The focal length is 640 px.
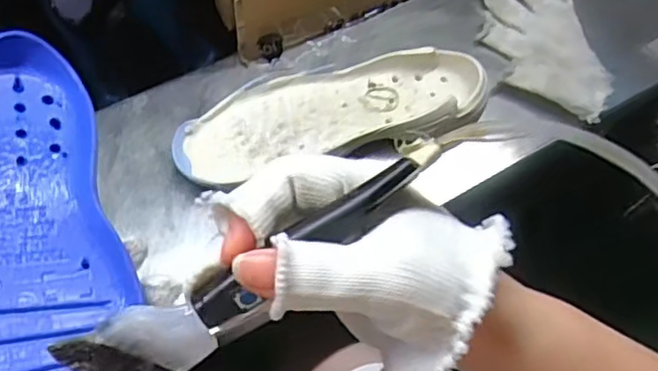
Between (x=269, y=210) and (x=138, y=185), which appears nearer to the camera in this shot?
(x=269, y=210)

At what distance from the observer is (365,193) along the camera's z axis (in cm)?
25.1

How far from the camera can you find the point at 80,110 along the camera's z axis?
1.087ft

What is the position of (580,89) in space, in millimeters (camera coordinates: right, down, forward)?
(236, -90, 615)

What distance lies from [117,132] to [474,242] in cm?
41.2

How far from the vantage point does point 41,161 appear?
31.6 centimetres

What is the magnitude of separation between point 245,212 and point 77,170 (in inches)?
4.81

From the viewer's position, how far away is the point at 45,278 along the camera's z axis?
0.292m

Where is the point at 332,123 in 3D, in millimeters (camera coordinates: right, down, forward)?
(3, -57, 584)

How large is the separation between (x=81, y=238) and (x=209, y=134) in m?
0.268

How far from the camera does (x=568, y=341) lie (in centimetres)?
26.7

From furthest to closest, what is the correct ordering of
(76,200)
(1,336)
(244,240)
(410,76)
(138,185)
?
(410,76) → (138,185) → (76,200) → (1,336) → (244,240)

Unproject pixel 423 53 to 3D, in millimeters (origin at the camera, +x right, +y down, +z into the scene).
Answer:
(88, -122, 600)

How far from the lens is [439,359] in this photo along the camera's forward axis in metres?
0.249

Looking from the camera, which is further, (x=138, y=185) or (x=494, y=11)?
(x=494, y=11)

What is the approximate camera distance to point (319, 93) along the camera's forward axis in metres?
0.595

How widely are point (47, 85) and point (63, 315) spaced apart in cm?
12.9

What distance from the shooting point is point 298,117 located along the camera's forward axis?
58.4 centimetres

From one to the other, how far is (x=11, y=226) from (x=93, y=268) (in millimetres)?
42

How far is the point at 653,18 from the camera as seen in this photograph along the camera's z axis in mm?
728

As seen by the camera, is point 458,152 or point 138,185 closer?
point 138,185

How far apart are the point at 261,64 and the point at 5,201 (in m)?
0.362

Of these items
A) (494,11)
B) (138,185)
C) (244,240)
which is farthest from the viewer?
(494,11)
